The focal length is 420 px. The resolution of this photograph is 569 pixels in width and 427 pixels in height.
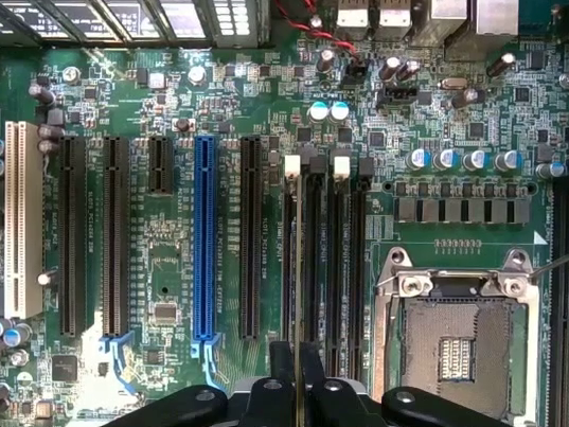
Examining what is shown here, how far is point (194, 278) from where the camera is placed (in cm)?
18.3

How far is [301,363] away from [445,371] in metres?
0.10

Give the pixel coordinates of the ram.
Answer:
(298,285)

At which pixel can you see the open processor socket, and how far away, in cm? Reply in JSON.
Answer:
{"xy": [457, 344], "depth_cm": 19.4}

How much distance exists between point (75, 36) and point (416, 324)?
0.20m

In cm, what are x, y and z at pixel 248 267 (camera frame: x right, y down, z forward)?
(-1.6, 2.5, 18.9)

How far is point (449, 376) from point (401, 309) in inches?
1.52

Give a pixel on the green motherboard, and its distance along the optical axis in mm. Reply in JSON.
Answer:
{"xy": [178, 265], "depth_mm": 191}

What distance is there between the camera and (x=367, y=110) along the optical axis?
196 millimetres

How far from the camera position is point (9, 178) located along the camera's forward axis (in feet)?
0.57

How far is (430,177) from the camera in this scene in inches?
7.71

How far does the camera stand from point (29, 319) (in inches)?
7.38

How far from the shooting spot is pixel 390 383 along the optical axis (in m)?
0.19

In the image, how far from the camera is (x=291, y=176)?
0.588 ft

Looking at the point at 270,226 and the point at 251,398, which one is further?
the point at 270,226

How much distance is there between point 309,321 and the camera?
0.19m

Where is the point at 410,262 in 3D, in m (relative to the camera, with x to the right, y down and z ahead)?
(0.058, 0.023, 0.195)

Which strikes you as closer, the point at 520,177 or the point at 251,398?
the point at 251,398

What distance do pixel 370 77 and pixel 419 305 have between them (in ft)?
0.35
